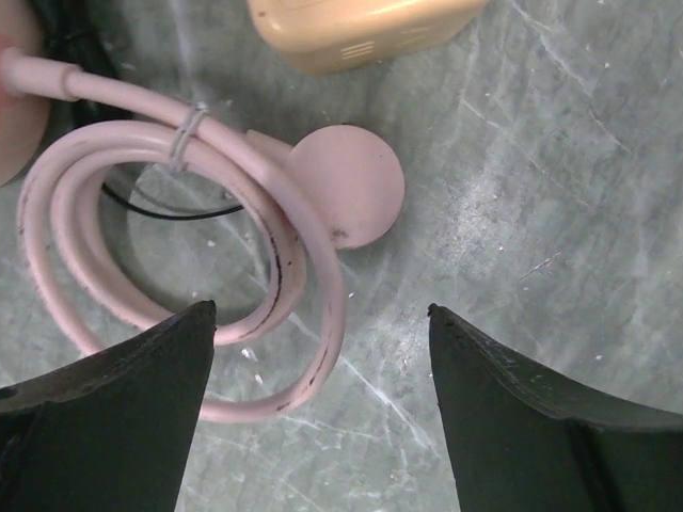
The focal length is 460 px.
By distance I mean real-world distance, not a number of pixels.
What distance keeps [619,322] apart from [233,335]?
15.5 cm

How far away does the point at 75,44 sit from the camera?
14.4cm

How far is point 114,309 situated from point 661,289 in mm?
214

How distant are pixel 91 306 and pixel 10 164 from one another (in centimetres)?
6.2

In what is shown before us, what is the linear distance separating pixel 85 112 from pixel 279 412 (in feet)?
0.405

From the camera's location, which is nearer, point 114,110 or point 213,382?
point 114,110

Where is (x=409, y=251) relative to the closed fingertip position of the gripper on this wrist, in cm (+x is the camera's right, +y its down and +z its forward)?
(3.3, -2.0, 2.8)

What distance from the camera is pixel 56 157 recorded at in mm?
136

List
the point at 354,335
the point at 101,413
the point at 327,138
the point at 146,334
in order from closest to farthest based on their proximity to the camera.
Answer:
1. the point at 101,413
2. the point at 146,334
3. the point at 327,138
4. the point at 354,335

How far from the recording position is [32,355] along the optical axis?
0.636ft

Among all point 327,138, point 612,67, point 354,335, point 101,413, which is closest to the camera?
point 101,413

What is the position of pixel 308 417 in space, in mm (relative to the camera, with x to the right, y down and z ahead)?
(-14, 72, 204)

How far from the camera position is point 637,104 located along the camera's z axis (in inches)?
6.27

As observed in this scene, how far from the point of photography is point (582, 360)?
0.193 meters

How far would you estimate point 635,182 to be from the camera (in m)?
0.168

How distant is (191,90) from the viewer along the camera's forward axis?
0.520ft

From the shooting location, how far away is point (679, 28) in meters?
0.151

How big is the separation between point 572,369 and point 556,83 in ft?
0.381

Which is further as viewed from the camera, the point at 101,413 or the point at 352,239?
the point at 352,239

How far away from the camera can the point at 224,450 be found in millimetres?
210

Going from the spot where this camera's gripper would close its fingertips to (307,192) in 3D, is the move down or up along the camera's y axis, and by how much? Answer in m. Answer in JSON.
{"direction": "up", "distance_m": 0.037}

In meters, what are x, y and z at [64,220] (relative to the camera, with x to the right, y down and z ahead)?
(-0.094, -0.012, 0.155)

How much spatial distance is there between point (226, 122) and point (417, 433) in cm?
15.4

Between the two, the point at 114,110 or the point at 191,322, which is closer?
the point at 191,322

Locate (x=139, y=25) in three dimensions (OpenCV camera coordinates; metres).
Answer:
(-0.067, -0.077, 0.152)

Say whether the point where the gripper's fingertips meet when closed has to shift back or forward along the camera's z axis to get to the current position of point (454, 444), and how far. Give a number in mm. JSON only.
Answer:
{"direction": "back", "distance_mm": 32}

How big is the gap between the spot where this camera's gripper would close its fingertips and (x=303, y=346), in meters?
0.047
